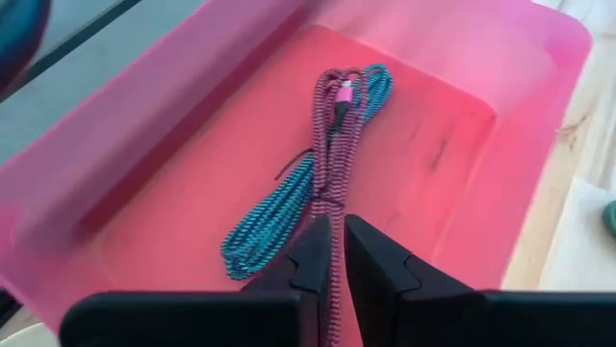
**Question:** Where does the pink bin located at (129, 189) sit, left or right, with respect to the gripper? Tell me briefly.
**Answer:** Left, as far as I can tell.

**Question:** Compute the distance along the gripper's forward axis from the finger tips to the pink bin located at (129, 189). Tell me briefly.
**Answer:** Still 7.6 cm.

